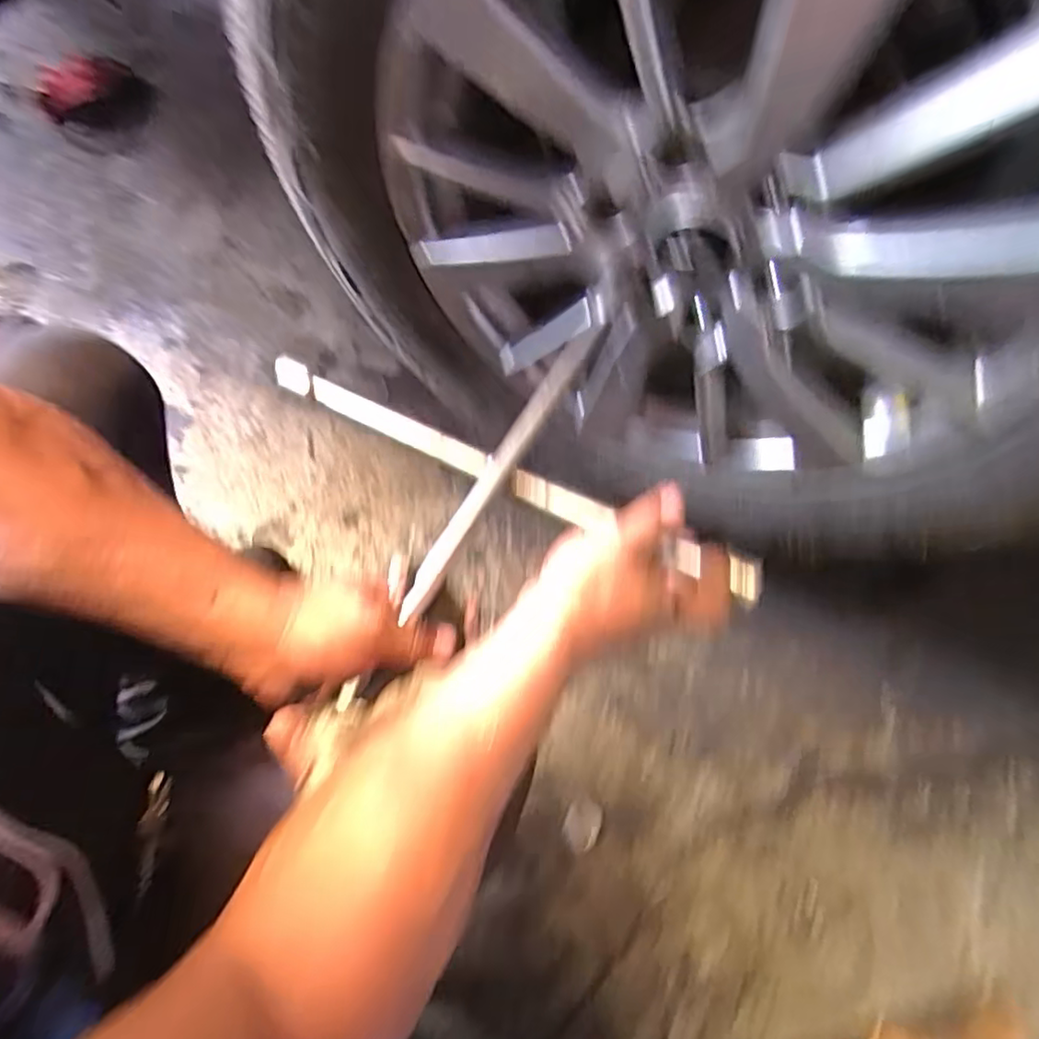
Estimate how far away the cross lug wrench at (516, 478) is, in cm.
45.5
